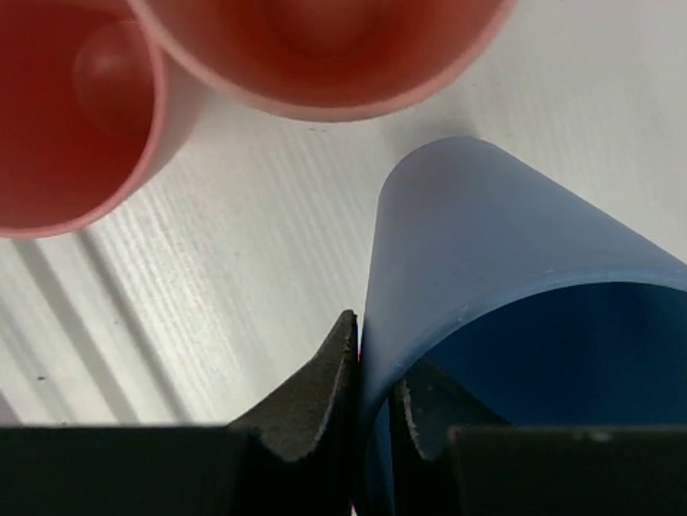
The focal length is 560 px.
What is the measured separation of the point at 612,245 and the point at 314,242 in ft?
0.58

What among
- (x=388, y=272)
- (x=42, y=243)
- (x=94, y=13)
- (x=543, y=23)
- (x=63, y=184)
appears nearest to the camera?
(x=388, y=272)

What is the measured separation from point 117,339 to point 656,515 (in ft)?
0.89

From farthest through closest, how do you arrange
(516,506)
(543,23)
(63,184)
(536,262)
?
1. (543,23)
2. (63,184)
3. (536,262)
4. (516,506)

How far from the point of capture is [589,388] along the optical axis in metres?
0.15

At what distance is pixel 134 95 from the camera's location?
0.775ft

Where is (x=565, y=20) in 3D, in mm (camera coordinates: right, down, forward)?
(96, -103, 235)

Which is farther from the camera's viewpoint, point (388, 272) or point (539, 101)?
point (539, 101)

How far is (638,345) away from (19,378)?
0.27m

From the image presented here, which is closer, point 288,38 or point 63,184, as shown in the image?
point 63,184

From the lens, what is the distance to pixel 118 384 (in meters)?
0.28

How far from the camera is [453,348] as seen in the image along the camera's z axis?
0.18m

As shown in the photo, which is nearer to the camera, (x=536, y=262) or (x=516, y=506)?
(x=516, y=506)

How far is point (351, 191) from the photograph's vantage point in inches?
9.98

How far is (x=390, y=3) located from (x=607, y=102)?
10.9cm

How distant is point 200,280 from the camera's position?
0.863 feet

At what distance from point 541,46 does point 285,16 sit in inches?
4.35

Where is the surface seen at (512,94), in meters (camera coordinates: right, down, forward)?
(0.075, -0.073, 0.243)

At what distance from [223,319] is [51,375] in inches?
3.39

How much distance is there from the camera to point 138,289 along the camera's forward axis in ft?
0.86

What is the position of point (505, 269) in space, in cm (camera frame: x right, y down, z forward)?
(2.7, 0.2, 9.2)

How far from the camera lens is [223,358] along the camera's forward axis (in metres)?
0.28

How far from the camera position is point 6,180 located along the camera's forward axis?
16.7 cm
